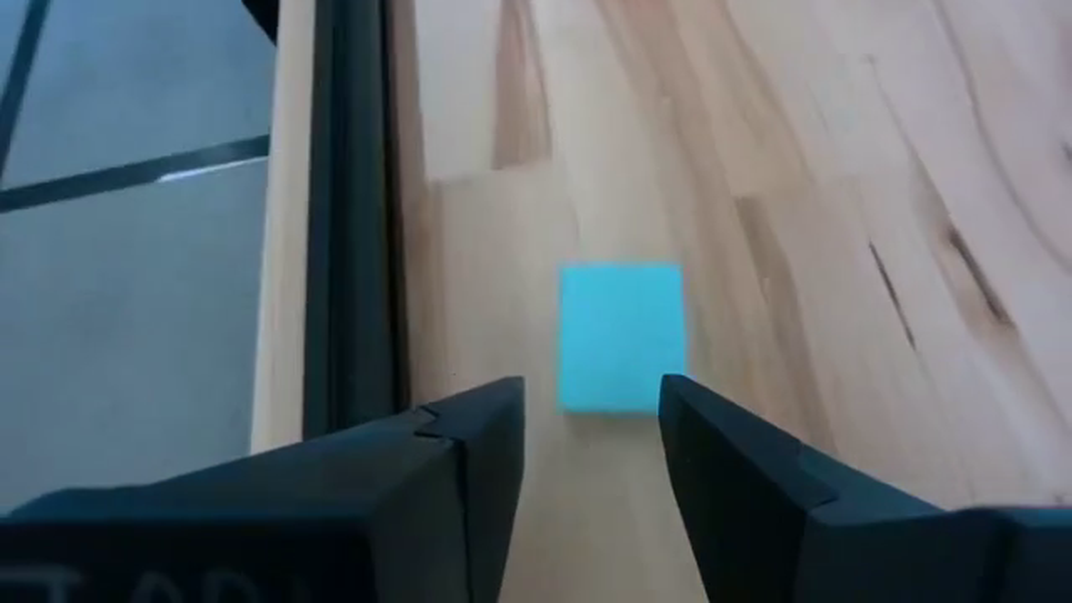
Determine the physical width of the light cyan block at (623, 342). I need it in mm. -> 28
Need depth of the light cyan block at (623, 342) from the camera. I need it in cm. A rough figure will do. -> 12
